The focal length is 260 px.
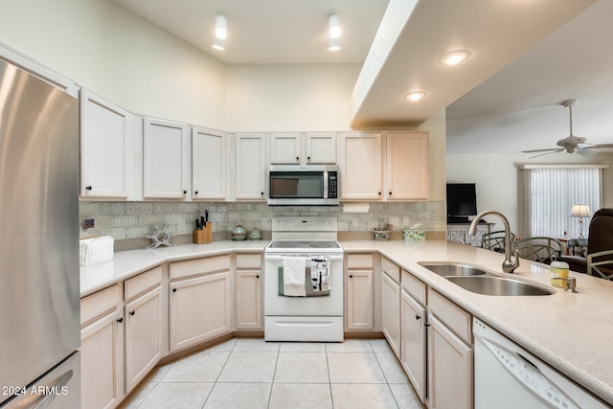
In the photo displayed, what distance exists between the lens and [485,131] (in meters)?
4.88

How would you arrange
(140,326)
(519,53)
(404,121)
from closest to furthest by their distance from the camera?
(519,53) → (140,326) → (404,121)

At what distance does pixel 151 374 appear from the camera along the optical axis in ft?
6.64

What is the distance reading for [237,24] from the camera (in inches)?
94.7

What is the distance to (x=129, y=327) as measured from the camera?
1.70 m

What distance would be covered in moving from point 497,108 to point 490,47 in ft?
9.68

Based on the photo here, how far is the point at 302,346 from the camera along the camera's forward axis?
2.40 metres

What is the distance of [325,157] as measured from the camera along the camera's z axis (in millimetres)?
2814

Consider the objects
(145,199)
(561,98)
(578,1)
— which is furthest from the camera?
(561,98)

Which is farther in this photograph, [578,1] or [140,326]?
[140,326]

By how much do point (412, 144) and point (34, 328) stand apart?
9.91 feet

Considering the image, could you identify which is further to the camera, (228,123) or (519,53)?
(228,123)

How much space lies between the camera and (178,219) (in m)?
2.75

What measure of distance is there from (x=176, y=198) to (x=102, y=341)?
128 centimetres

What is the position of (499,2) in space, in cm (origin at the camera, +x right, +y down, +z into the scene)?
(84, -88, 112)

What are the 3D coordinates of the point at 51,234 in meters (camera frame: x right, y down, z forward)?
(-0.87, 0.10, 0.87)

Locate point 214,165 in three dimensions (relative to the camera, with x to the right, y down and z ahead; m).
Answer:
(-0.96, -0.41, 2.67)

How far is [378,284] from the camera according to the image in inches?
99.0

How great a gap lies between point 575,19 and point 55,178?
338cm

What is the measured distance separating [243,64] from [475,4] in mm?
2580

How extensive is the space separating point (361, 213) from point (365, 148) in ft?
2.50

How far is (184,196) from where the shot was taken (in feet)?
8.14

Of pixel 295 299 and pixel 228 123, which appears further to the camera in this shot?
pixel 228 123
